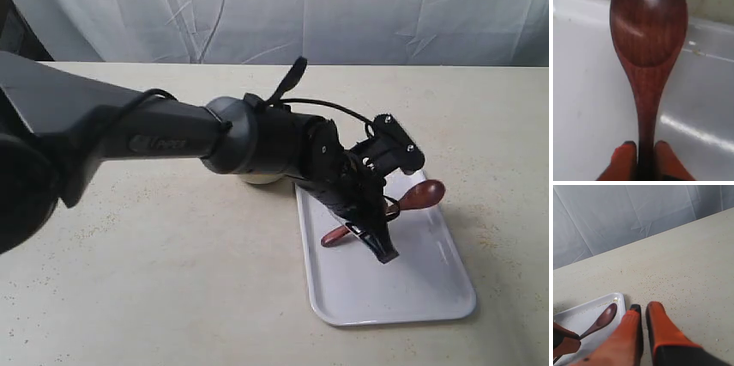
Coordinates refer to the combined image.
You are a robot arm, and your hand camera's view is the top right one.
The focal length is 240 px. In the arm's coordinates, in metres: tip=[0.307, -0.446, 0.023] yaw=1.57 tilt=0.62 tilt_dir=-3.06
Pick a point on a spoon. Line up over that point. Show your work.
Spoon: at (648, 34)
Where the gripper would land: (647, 158)
Gap right in the picture: about 0.002 m
Gap up in the picture: about 0.053 m
Picture right, in the arm's axes = (cos(yaw), sin(yaw)) = (cos(1.57), sin(1.57)) = (0.001, 1.000)
Picture up, in the arm's axes = (-sin(yaw), cos(yaw)) = (-1.000, 0.001)
Move = gap right * picture right + gap up * picture up = 0.002 * (0.001, 1.000) + 0.053 * (-1.000, 0.001) = (-0.053, 0.002) m
Target = tip + move = (0.307, -0.446) + (-0.053, 0.002) = (0.254, -0.444) m
Length of the move = sqrt((-0.053)^2 + 0.002^2) = 0.053 m
Lined up before moving (within 0.02 m)? 0.053 >= 0.02, so no
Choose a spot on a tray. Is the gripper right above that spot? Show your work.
Tray: at (563, 111)
Where the gripper would land: (647, 158)
Gap right in the picture: about -0.056 m
Gap up in the picture: about 0.030 m
Picture right, in the arm's axes = (cos(yaw), sin(yaw)) = (cos(1.57), sin(1.57)) = (0.001, 1.000)
Picture up, in the arm's axes = (-sin(yaw), cos(yaw)) = (-1.000, 0.001)
Move = gap right * picture right + gap up * picture up = -0.056 * (0.001, 1.000) + 0.030 * (-1.000, 0.001) = (-0.030, -0.056) m
Target = tip + move = (0.307, -0.446) + (-0.030, -0.056) = (0.277, -0.502) m
Length of the move = sqrt((-0.030)^2 + (-0.056)^2) = 0.064 m
Lined up (within 0.02 m)? 0.064 >= 0.02, so no
